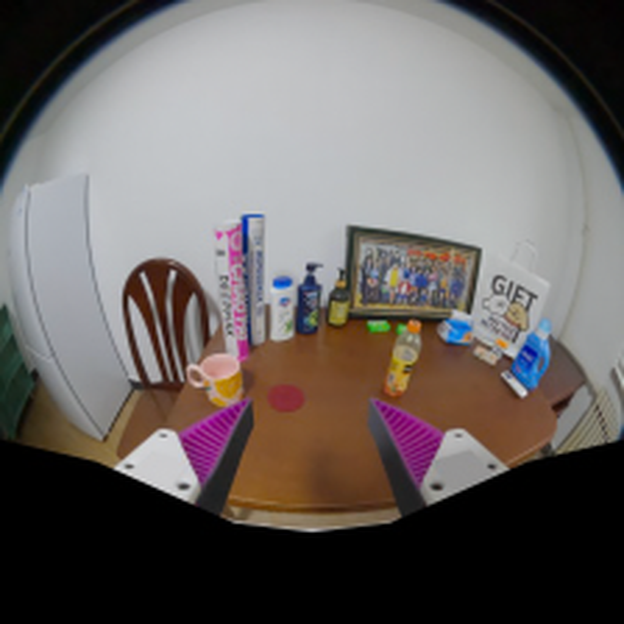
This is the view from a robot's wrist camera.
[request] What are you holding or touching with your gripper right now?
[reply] My gripper is open and isn't holding or touching anything.
[request] Looking at this photo, what's the depth of the dark pump bottle near (307, 302) in mm? Leave out the unit.
[reply] 781
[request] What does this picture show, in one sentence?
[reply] It shows an open two-jaw gripper facing a brown wooden table with bottles, a mug, tall tubes, a framed group photo and a gift bag on it.
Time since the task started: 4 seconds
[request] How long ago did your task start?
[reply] The task started 4 seconds ago.
[request] Determine the distance from the surface at (190, 182) to the surface at (357, 171). In mm, please. Leave out the unit.
[reply] 659
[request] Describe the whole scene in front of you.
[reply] A brown wooden table stands against a plain white wall, with a pink and yellow mug, a drink bottle, several toiletry bottles, two tall tubes and a framed group photo on it. A white bag printed with the word GIFT and a blue bottle are on the right. A dark wooden chair and a tall white cabinet or appliance are on the left.
[request] the depth at the surface at (357, 171) in mm? Leave out the unit.
[reply] 794
[request] Is the surface at (332, 480) farther from the camera than the dark wooden chair near (162, 316), or is it the other way around?
[reply] dark wooden chair near (162, 316)
